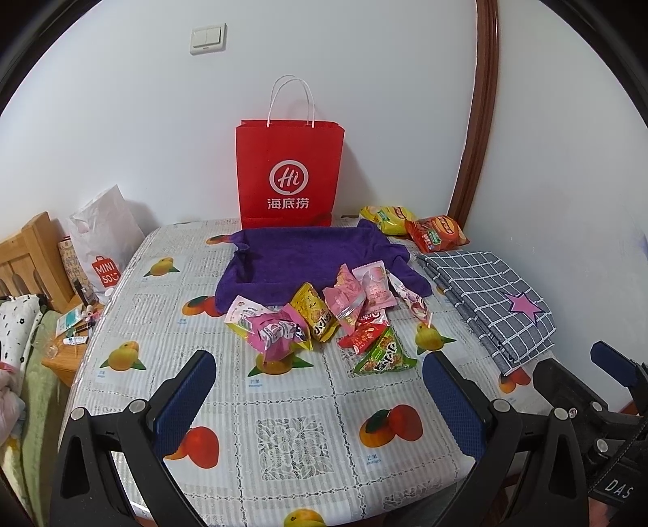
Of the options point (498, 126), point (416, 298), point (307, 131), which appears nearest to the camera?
point (416, 298)

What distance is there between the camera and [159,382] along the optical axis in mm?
268

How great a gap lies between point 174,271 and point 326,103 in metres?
0.541

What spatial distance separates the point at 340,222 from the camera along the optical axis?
0.698 m

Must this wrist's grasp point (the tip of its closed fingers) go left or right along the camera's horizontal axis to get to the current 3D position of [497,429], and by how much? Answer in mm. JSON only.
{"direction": "right", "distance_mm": 55}

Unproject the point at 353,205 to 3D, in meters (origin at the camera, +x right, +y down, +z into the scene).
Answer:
(0.105, -0.228, 0.725)

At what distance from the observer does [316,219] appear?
60.2 cm

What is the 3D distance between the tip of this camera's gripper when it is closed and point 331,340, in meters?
0.241

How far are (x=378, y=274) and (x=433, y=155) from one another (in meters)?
0.536

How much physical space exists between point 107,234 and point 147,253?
0.130 metres

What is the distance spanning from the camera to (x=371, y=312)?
1.284 ft

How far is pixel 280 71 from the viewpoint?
436mm

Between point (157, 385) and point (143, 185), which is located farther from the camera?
point (143, 185)

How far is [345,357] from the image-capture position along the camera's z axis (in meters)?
0.339

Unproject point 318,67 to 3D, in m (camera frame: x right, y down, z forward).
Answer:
(-0.002, -0.528, 0.443)

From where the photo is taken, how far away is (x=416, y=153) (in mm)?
642

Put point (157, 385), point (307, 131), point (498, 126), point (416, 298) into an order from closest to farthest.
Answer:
point (157, 385), point (416, 298), point (307, 131), point (498, 126)

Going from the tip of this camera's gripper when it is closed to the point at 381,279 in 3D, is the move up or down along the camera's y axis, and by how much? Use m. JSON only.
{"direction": "up", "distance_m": 0.038}

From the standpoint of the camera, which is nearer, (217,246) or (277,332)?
(277,332)

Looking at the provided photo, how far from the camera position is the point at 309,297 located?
36.0cm

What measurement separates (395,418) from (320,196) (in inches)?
18.98

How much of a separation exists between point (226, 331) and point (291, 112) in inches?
20.82

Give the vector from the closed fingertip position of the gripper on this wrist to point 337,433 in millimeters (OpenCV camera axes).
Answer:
(21, 141, 118)

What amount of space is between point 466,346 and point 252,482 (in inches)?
14.80

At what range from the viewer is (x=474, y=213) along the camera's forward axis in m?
0.713

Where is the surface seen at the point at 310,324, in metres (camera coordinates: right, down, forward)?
(-0.014, 0.064, 0.358)

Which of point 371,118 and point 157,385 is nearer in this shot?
point 157,385
